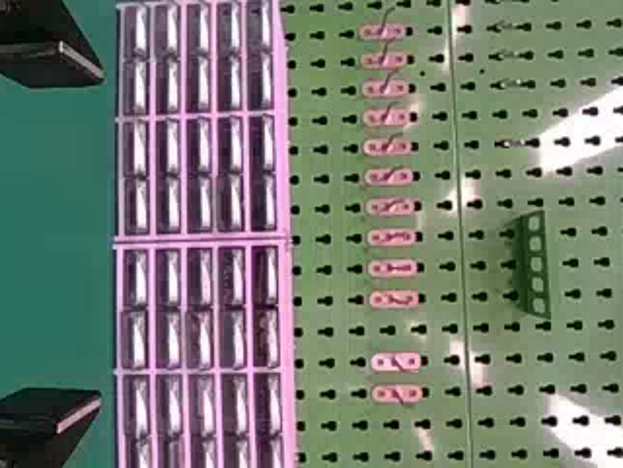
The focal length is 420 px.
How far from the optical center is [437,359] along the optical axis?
2.187ft

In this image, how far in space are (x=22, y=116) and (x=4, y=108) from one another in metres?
0.021

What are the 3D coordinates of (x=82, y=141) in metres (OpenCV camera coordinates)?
(-0.266, -0.108, 0.481)

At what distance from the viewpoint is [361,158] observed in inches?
27.45

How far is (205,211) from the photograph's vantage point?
532 mm

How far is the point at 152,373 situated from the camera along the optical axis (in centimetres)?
51.8

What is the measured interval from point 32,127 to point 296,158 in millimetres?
390

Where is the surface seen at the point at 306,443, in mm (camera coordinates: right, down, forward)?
(-8, 332, 660)

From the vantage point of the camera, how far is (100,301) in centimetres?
50.4

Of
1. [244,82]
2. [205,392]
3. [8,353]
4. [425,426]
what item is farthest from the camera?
[425,426]

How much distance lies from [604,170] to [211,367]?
678mm

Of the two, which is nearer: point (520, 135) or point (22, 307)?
point (22, 307)

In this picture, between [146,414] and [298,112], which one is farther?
[298,112]

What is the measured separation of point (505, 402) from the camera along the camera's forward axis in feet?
2.162

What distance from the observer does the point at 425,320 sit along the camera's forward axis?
67.1 centimetres

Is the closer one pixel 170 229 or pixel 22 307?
pixel 22 307

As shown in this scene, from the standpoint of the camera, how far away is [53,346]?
1.359 ft

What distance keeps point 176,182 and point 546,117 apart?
59.4 centimetres

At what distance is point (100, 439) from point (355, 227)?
1.489 feet

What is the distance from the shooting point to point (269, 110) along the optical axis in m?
0.546

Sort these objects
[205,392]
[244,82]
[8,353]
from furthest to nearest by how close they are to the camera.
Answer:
1. [244,82]
2. [205,392]
3. [8,353]

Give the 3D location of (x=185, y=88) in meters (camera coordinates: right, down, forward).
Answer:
(-0.167, -0.192, 0.554)

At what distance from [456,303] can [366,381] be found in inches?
7.43
